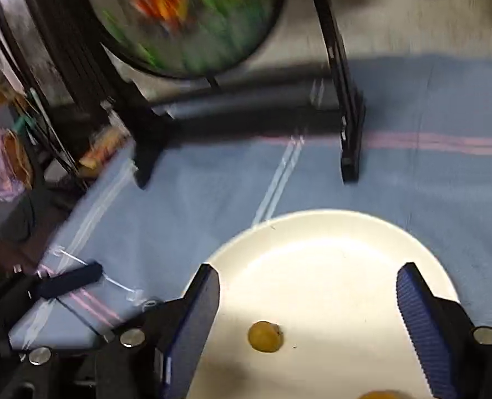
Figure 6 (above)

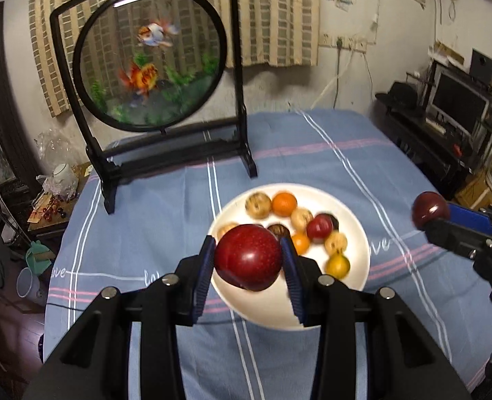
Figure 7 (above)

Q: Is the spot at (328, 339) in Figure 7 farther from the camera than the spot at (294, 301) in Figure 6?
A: No.
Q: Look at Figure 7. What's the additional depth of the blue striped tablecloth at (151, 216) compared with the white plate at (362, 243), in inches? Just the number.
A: 3
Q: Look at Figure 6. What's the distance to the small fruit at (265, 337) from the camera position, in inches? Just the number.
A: 11
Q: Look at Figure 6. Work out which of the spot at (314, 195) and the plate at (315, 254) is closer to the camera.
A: plate at (315, 254)
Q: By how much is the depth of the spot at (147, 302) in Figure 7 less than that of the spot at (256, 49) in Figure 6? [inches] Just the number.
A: 12
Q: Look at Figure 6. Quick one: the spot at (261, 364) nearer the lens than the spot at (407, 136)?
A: Yes.
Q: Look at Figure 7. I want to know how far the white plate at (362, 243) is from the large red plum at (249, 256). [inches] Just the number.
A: 11
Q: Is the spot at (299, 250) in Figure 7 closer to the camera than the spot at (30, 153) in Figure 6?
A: Yes.
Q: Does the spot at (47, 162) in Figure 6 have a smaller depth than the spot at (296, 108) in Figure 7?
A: No.
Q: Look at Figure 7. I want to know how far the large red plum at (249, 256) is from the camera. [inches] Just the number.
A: 4
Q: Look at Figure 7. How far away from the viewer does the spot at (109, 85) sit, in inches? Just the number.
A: 11
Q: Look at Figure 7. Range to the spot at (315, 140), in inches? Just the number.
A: 20
